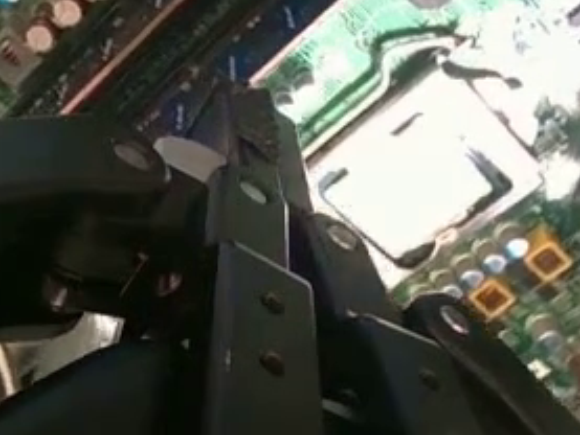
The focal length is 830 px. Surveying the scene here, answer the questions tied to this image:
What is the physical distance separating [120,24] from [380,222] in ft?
0.289

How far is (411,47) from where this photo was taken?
0.197 metres

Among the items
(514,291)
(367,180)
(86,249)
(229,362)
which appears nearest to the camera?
(229,362)

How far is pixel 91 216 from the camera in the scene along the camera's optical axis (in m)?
0.103

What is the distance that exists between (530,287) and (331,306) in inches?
5.94

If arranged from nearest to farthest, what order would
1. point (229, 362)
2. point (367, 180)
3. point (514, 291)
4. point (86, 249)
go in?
point (229, 362) → point (86, 249) → point (367, 180) → point (514, 291)

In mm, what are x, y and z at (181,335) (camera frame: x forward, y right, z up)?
(90, -12, -13)

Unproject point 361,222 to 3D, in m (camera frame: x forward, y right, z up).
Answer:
(0.222, 0.018, -0.001)

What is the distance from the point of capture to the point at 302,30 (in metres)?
0.160

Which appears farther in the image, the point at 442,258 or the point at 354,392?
the point at 442,258

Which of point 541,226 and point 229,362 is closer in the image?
point 229,362

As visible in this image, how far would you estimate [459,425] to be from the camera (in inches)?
3.49

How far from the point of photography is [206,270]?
0.306ft

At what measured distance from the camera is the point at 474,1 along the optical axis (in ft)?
0.639

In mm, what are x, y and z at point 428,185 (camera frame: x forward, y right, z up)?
(217, 35, 9)

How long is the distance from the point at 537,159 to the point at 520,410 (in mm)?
124

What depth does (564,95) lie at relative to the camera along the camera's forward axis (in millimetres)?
211

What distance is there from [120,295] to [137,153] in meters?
0.019

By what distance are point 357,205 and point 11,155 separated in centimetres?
13.5

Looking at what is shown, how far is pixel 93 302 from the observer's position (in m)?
0.107

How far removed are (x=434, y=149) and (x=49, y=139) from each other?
0.423ft

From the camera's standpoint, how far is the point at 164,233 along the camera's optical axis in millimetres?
110
